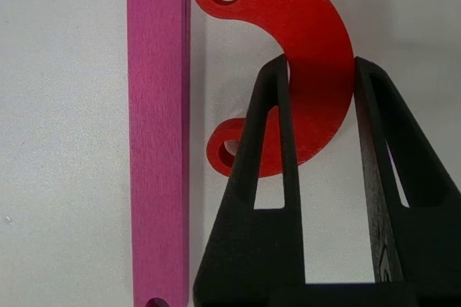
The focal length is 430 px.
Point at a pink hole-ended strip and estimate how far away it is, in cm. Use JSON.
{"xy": [156, 133], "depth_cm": 13.9}
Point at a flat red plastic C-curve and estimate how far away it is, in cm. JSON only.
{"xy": [296, 53], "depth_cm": 12.2}
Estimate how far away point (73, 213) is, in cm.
15.3
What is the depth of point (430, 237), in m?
0.074
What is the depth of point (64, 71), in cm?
14.7
